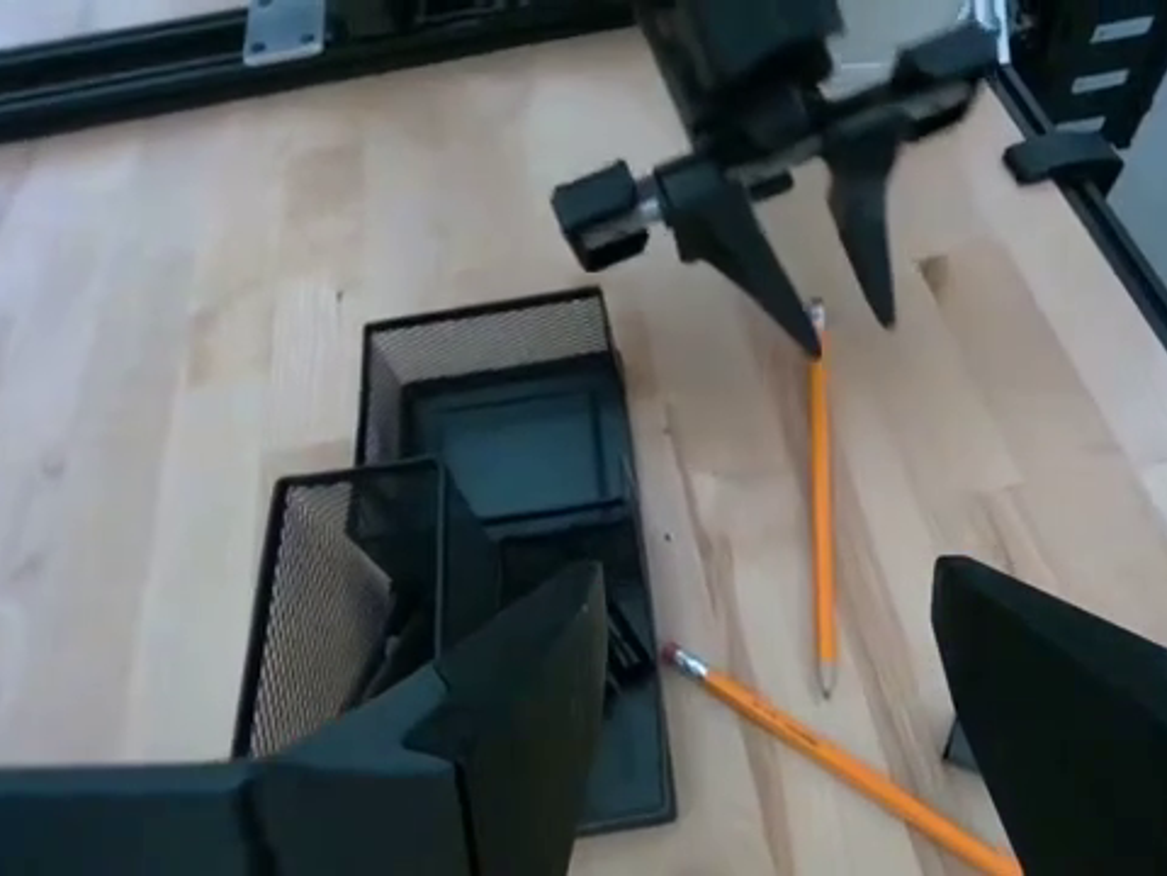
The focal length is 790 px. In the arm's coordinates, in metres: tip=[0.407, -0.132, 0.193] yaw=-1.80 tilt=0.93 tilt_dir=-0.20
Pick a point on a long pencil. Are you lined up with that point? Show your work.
Long pencil: pixel (725, 689)
Going straight down, the gripper lands at: (742, 810)
Gap right in the picture: about -0.005 m
Gap up in the picture: about 0.040 m
Picture right, in the arm's axes = (cos(yaw), sin(yaw)) = (cos(-1.80), sin(-1.80)) = (-0.227, -0.974)
Picture up, in the arm's axes = (-sin(yaw), cos(yaw)) = (0.974, -0.227)
Move = gap right * picture right + gap up * picture up = -0.005 * (-0.227, -0.974) + 0.040 * (0.974, -0.227) = (0.040, -0.004) m
Target = tip + move = (0.407, -0.132) + (0.040, -0.004) = (0.447, -0.136) m
Distance to move = sqrt(0.040^2 + (-0.004)^2) = 0.040 m
Lined up (within 0.02 m)? 0.040 >= 0.02, so no
